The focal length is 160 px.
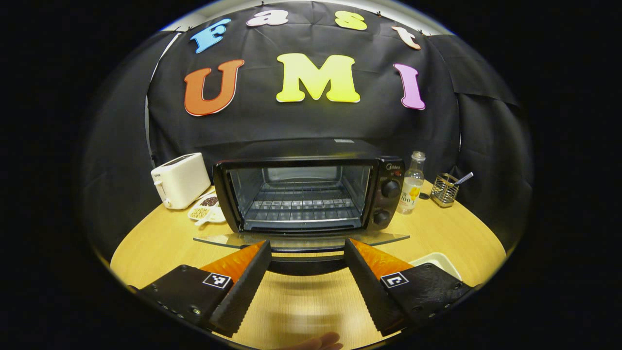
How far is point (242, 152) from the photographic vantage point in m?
0.289

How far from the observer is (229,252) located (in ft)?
0.834

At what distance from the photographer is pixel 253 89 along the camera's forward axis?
491mm

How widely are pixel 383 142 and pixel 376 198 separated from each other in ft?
1.504

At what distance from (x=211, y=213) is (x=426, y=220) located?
22.92 inches

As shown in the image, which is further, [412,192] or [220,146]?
[220,146]

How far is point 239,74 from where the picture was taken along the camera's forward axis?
18.08 inches

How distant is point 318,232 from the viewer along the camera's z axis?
291 millimetres

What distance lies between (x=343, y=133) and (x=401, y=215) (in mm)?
399

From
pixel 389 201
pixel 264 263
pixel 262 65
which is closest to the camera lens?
pixel 264 263

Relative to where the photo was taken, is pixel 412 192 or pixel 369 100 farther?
pixel 369 100

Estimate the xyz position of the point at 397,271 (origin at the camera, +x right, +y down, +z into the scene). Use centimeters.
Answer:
(5.8, 7.1, 7.2)

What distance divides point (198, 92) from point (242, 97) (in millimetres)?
235

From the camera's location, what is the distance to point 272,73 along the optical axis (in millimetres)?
477

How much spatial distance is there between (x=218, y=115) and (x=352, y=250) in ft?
2.185

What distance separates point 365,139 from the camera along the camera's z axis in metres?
0.590

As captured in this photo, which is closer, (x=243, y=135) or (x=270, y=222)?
(x=270, y=222)

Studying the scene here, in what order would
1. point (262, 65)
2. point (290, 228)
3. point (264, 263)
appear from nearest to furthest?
point (264, 263)
point (290, 228)
point (262, 65)

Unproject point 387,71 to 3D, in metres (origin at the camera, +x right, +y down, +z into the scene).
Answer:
(0.355, -0.553, 0.476)

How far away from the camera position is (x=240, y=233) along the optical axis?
284 mm

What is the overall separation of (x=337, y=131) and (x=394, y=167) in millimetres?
397

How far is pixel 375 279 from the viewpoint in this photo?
6.9cm

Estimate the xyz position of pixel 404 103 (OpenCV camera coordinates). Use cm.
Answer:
(42.7, -38.2, 52.5)
